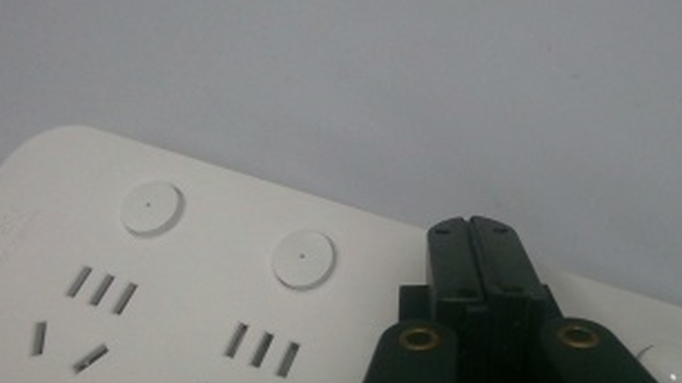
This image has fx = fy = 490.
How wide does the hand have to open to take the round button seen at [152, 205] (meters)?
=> ~0.014 meters
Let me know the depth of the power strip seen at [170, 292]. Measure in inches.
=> ~4.3 inches
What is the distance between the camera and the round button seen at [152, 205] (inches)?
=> ~4.6 inches
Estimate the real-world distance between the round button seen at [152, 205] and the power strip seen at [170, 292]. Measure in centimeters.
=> ~2.3 centimeters
